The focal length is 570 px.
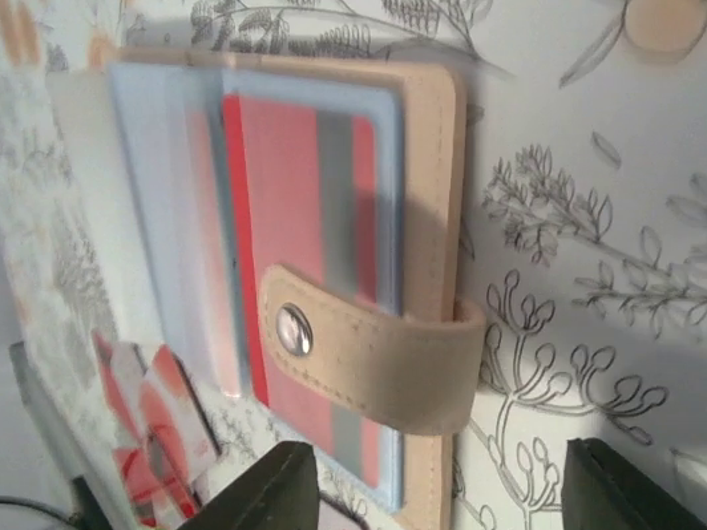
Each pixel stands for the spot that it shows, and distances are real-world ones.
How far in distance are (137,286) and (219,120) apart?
0.087m

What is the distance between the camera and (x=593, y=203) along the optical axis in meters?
0.079

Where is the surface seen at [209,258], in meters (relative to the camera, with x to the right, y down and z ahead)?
(-0.041, -0.002, 0.172)

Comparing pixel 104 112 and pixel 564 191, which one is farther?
pixel 104 112

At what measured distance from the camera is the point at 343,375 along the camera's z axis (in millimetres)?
103

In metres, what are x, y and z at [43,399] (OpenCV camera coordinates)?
(-0.303, 0.133, 0.610)

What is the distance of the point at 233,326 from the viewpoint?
17.4cm

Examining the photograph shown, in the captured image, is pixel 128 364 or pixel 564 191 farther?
pixel 128 364

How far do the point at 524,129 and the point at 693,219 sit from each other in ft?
0.095

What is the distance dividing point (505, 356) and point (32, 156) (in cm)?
35.1

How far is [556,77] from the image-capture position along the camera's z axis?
0.261 ft

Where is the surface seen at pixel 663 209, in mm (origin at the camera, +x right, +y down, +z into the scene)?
(41, -8, 71)

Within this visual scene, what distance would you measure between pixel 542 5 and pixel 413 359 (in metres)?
0.058

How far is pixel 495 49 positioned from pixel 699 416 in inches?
2.46

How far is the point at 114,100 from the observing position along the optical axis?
7.19 inches

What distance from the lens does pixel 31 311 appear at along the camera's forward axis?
532mm

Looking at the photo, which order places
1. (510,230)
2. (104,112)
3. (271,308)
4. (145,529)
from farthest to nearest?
(145,529)
(104,112)
(271,308)
(510,230)

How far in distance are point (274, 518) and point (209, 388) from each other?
160 mm

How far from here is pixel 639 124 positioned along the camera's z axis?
0.071 m

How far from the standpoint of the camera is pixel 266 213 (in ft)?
0.455

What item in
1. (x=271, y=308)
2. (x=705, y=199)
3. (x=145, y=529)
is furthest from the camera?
(x=145, y=529)

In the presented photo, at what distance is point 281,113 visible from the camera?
12.4 cm

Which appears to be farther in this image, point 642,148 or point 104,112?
point 104,112
